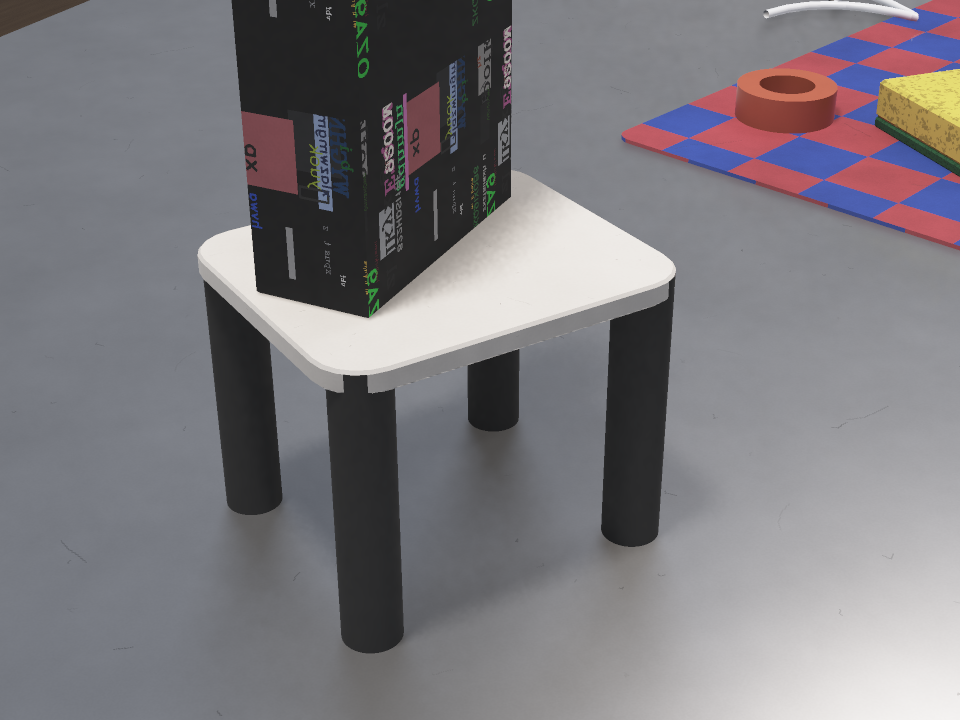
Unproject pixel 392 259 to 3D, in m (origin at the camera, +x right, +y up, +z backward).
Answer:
(-0.027, 0.031, -0.460)

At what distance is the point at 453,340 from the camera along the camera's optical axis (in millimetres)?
444

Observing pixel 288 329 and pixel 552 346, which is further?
pixel 552 346

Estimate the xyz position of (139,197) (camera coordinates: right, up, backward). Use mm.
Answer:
(-178, 85, -791)

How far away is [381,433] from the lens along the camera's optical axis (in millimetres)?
440

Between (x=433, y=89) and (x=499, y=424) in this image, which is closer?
(x=433, y=89)

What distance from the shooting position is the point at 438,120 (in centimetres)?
46.8

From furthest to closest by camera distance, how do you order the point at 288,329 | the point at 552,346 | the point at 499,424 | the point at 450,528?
the point at 552,346, the point at 499,424, the point at 450,528, the point at 288,329

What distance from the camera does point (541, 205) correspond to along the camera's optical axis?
52.8 centimetres

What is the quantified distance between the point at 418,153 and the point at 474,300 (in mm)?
48

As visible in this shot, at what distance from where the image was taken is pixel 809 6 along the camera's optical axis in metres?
1.062

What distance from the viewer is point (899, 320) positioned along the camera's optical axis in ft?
2.197

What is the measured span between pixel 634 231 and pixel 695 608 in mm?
293

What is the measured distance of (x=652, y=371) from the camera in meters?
0.492

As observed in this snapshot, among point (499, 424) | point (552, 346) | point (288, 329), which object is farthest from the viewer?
point (552, 346)

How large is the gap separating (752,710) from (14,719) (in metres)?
0.221

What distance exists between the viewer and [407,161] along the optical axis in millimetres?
455

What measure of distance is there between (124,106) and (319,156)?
0.511 meters

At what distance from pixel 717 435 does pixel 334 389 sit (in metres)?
0.207

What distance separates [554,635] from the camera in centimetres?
48.5

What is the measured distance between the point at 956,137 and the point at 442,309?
0.441 metres

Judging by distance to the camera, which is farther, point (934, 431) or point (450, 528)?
point (934, 431)

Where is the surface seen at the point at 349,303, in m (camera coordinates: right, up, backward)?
(-0.039, 0.017, -0.455)
